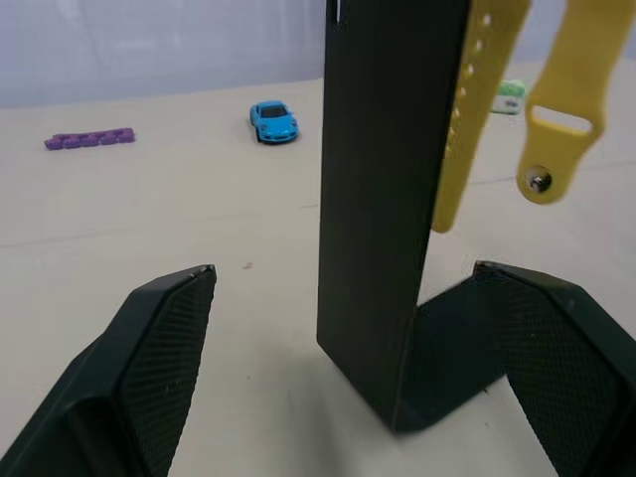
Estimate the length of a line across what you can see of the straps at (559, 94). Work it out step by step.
Actual size ~ 2.4 cm
Edges: (532, 87), (605, 107)
Apparent size = sqrt((605 - 532)**2 + (107 - 87)**2) = 76 px
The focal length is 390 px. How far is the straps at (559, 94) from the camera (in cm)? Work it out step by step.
Depth = focal length * actual size / apparent size = 390 * 2.4 / 76 = 12.3 cm
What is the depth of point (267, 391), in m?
0.177
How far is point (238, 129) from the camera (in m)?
0.470
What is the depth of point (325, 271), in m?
0.153
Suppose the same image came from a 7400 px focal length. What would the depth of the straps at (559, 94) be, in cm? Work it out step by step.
Depth = focal length * actual size / apparent size = 7400 * 2.4 / 76 = 233.7 cm
